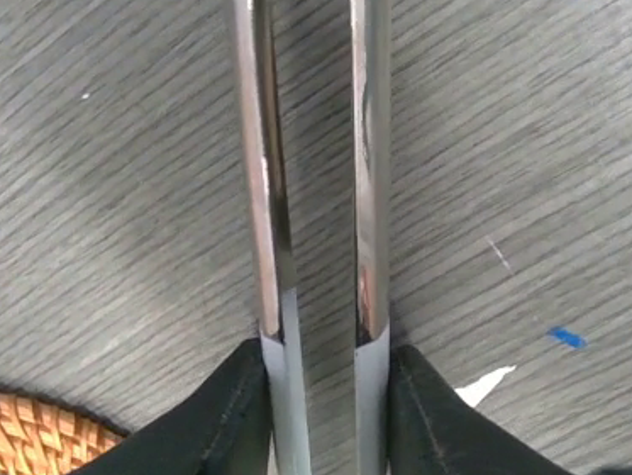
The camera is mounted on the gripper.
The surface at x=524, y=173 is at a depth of 13.1 cm.
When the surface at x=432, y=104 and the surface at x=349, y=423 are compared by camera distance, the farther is the surface at x=349, y=423.
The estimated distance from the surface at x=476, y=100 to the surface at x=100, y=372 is 9.6 cm.
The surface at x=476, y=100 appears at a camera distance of 12.8 cm.
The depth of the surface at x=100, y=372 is 15.8 cm.
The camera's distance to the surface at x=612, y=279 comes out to 13.6 cm.
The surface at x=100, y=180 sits 14.2 cm from the camera.
